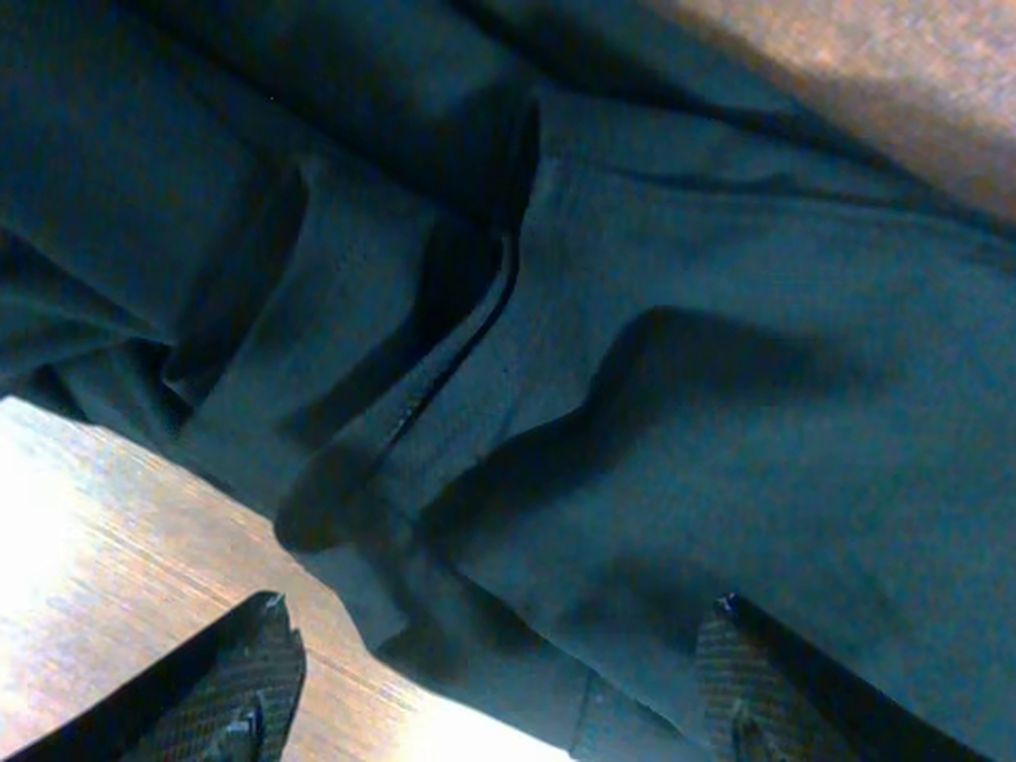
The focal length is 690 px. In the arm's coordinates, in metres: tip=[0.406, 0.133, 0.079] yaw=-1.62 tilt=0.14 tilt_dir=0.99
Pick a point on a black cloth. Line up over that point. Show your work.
Black cloth: at (608, 363)
Going straight down, the gripper lands at: (528, 455)
Offset right in the image ≈ 0.016 m
Offset up in the image ≈ 0.019 m
Image right, in the arm's axes = (cos(yaw), sin(yaw)) = (cos(-1.62), sin(-1.62)) = (-0.049, -0.999)
Image up, in the arm's axes = (-sin(yaw), cos(yaw)) = (0.999, -0.049)
Move = offset right · image right + offset up · image up = 0.016 · (-0.049, -0.999) + 0.019 · (0.999, -0.049) = (0.018, -0.017) m
Target = tip + move = (0.406, 0.133) + (0.018, -0.017) = (0.424, 0.116) m
Distance to move = √(0.018² + (-0.017)²) = 0.025 m
Lined up before moving (within 0.02 m)? 0.025 ≥ 0.02, so no
